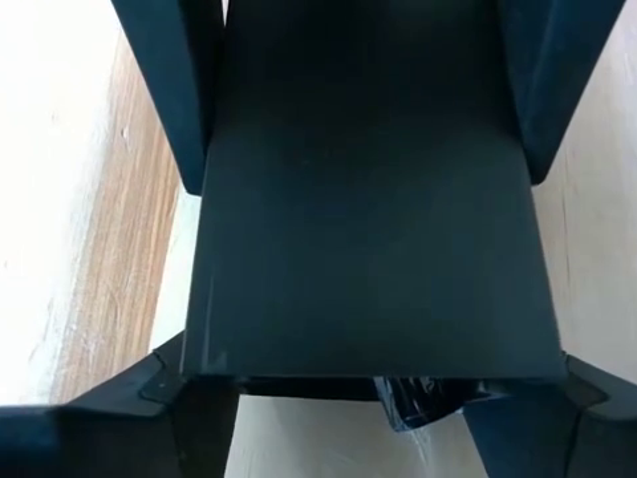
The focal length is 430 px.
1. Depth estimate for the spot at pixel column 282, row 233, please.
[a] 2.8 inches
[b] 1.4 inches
[a] 2.8 inches
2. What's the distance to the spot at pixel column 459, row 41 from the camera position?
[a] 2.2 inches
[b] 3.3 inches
[b] 3.3 inches
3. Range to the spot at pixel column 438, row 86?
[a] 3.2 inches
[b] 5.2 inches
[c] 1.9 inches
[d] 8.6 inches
[a] 3.2 inches
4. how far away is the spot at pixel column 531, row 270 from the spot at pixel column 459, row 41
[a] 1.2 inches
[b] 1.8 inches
[b] 1.8 inches
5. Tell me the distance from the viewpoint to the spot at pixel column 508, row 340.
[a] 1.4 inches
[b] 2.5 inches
[b] 2.5 inches
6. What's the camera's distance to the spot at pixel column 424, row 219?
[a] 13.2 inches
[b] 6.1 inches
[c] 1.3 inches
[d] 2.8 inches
[d] 2.8 inches
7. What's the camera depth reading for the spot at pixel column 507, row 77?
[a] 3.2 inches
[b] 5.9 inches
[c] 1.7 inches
[a] 3.2 inches
